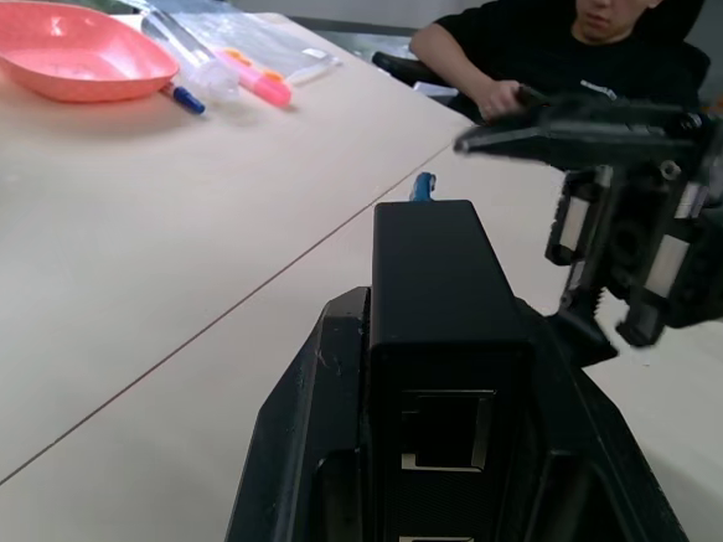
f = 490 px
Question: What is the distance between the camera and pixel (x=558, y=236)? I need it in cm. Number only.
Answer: 16

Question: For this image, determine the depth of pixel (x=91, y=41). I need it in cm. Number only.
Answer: 47

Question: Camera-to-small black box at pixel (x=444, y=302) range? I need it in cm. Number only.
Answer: 7

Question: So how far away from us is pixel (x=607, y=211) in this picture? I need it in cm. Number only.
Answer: 15

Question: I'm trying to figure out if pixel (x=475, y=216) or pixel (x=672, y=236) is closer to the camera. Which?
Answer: pixel (x=475, y=216)

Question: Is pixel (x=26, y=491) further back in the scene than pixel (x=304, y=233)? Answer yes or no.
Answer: No.

